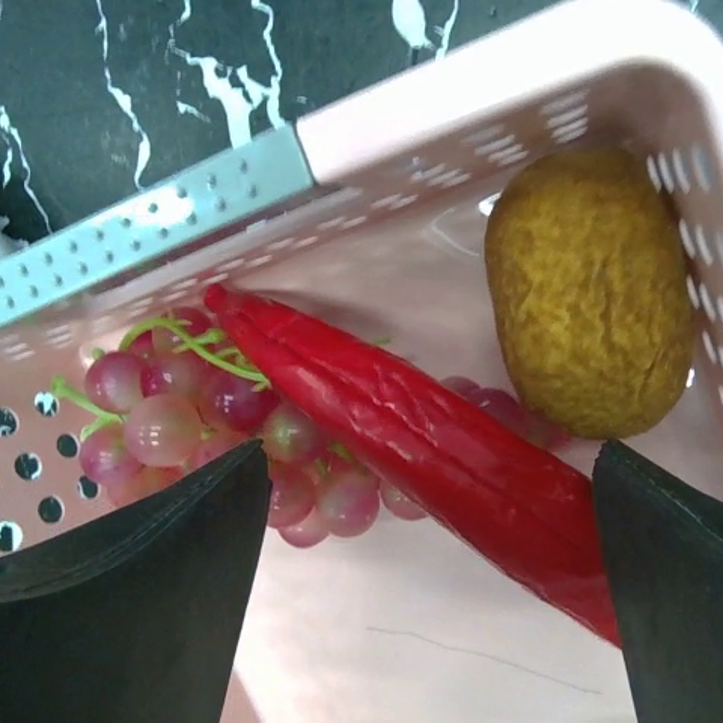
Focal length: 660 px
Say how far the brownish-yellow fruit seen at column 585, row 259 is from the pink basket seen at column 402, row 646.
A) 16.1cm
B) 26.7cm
A)
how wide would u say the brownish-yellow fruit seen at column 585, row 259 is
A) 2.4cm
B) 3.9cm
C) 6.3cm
B)
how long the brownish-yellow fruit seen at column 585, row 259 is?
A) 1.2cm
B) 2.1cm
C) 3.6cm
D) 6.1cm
D)
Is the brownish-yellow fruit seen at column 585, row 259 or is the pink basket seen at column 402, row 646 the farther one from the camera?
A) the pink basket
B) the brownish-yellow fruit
A)
